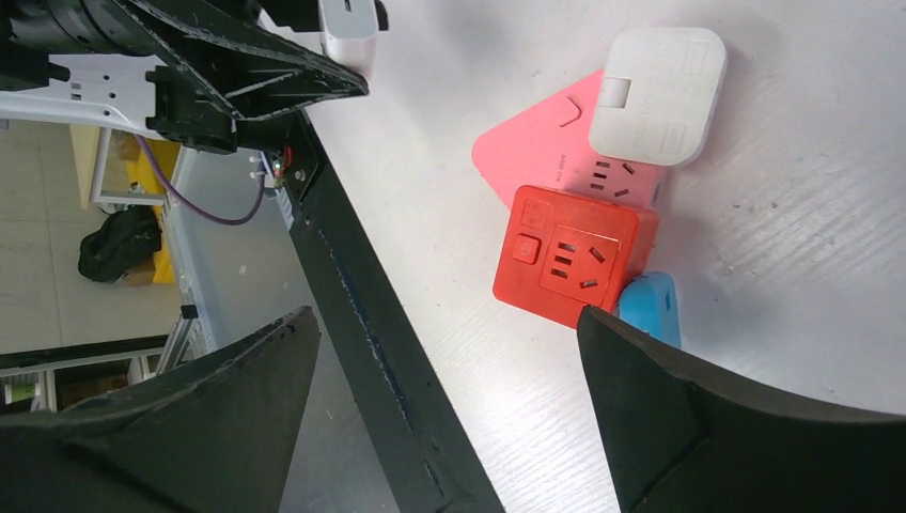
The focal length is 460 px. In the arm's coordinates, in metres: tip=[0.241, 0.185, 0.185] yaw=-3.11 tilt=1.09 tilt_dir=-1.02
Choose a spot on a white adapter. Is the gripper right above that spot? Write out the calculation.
White adapter: at (665, 66)
Where the gripper would land: (651, 289)
Offset right in the picture: about 0.025 m
Offset up in the picture: about 0.112 m
Picture right, in the arm's axes = (cos(yaw), sin(yaw)) = (cos(-3.11), sin(-3.11)) = (-1.000, -0.032)
Picture up, in the arm's axes = (-sin(yaw), cos(yaw)) = (0.032, -1.000)
Move = offset right * picture right + offset up * picture up = 0.025 * (-1.000, -0.032) + 0.112 * (0.032, -1.000) = (-0.021, -0.113) m
Goal = tip + move = (0.241, 0.185) + (-0.021, -0.113) = (0.220, 0.072) m
Length of the move = sqrt((-0.021)^2 + (-0.113)^2) = 0.115 m
Lined up (within 0.02 m)? 0.115 >= 0.02, so no
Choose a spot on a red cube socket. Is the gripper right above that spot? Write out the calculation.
Red cube socket: at (580, 239)
Where the gripper would land: (651, 289)
Offset right in the picture: about 0.001 m
Offset up in the picture: about 0.027 m
Picture right, in the arm's axes = (cos(yaw), sin(yaw)) = (cos(-3.11), sin(-3.11)) = (-1.000, -0.032)
Picture up, in the arm's axes = (-sin(yaw), cos(yaw)) = (0.032, -1.000)
Move = offset right * picture right + offset up * picture up = 0.001 * (-1.000, -0.032) + 0.027 * (0.032, -1.000) = (0.000, -0.027) m
Goal = tip + move = (0.241, 0.185) + (0.000, -0.027) = (0.241, 0.158) m
Length of the move = sqrt(0.000^2 + (-0.027)^2) = 0.027 m
Lined up (within 0.02 m)? 0.027 >= 0.02, so no
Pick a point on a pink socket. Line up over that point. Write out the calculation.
Pink socket: at (533, 152)
Where the gripper would land: (651, 289)
Offset right in the picture: about -0.053 m
Offset up in the picture: about 0.084 m
Picture right, in the arm's axes = (cos(yaw), sin(yaw)) = (cos(-3.11), sin(-3.11)) = (-1.000, -0.032)
Picture up, in the arm's axes = (-sin(yaw), cos(yaw)) = (0.032, -1.000)
Move = offset right * picture right + offset up * picture up = -0.053 * (-1.000, -0.032) + 0.084 * (0.032, -1.000) = (0.056, -0.082) m
Goal = tip + move = (0.241, 0.185) + (0.056, -0.082) = (0.297, 0.103) m
Length of the move = sqrt(0.056^2 + (-0.082)^2) = 0.099 m
Lined up to begin with (within 0.02 m)? 0.099 >= 0.02, so no
